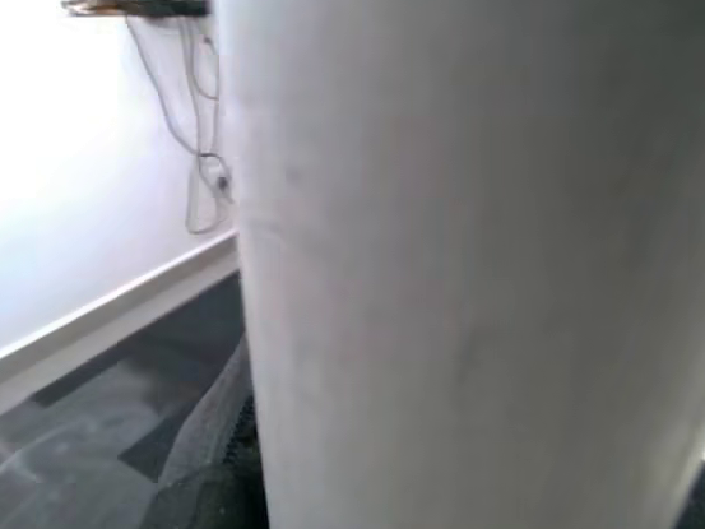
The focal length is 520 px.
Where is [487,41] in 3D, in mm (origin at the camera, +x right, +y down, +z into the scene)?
(10, -17, 39)

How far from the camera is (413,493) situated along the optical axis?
58 millimetres

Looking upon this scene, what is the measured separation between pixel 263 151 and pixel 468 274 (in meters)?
0.023

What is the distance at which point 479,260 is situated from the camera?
0.147 ft

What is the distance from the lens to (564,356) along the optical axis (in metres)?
0.048

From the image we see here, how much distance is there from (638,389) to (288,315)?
0.036 meters

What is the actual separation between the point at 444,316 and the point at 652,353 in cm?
2.1

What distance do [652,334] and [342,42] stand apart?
39mm

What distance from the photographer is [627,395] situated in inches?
2.03

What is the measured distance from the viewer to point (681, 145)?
41 millimetres

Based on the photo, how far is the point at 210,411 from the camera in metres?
0.069

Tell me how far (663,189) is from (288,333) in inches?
1.47

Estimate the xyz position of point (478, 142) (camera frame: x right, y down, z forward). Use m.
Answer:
(0.010, -0.010, 0.042)

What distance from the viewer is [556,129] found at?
4.1 cm

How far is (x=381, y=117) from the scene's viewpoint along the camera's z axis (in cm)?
4.3

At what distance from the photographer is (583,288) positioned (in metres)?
0.045

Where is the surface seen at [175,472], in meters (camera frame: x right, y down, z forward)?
(-0.022, 0.026, 0.065)
